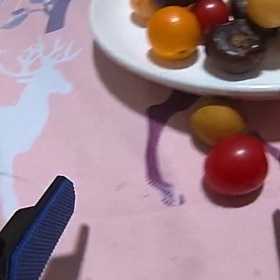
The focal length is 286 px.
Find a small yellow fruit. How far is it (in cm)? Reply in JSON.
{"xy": [216, 120], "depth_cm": 14.4}
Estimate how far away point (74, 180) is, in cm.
15.6
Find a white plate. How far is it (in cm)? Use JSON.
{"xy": [117, 29], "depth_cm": 21.7}
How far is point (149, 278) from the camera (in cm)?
11.4
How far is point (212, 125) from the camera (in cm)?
14.5
